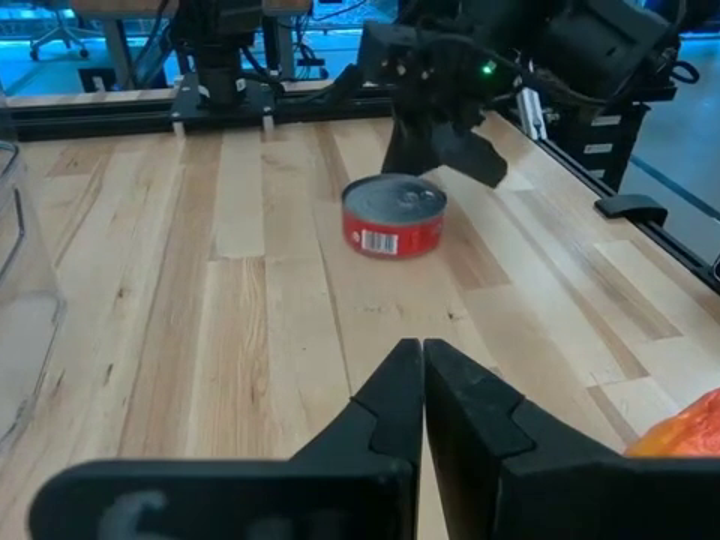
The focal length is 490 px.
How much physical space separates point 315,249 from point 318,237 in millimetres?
18

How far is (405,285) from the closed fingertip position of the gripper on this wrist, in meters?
0.245

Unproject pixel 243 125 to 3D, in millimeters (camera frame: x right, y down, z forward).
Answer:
(-144, -180, 614)

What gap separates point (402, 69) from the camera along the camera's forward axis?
1.144ft

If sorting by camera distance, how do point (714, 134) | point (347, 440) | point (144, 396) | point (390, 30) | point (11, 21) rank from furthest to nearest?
point (11, 21) > point (714, 134) > point (390, 30) > point (144, 396) > point (347, 440)

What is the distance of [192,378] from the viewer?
0.941 ft

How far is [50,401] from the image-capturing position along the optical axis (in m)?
0.275

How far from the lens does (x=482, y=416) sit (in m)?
0.068

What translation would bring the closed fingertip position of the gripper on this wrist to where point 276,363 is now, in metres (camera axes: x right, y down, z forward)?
(-0.065, 0.036, 0.185)

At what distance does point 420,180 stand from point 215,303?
0.191 m

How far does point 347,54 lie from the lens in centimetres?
331.2

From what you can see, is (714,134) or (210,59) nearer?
(210,59)

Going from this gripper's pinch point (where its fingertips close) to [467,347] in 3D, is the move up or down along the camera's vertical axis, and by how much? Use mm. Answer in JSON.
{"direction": "down", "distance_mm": 28}

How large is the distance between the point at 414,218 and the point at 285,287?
0.108 m

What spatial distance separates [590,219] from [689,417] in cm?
26.0

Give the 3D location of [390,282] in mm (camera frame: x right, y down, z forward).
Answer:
(23, 9, 356)

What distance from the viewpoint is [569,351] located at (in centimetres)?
29.6

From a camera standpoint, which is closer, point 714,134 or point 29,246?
point 29,246

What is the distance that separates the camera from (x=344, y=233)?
402mm

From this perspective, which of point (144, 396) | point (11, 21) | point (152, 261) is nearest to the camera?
point (144, 396)

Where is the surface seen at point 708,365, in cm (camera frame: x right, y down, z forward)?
(21.3, 5.8, 28.4)

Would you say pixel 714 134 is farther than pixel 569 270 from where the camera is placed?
Yes

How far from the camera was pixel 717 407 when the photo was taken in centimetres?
19.6

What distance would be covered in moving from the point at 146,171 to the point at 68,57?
4.073 metres

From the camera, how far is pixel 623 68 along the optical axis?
305mm

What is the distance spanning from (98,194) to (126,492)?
1.667 ft

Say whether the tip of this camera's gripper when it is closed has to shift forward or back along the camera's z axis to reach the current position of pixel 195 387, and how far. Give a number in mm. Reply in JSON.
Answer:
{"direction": "forward", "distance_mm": 172}
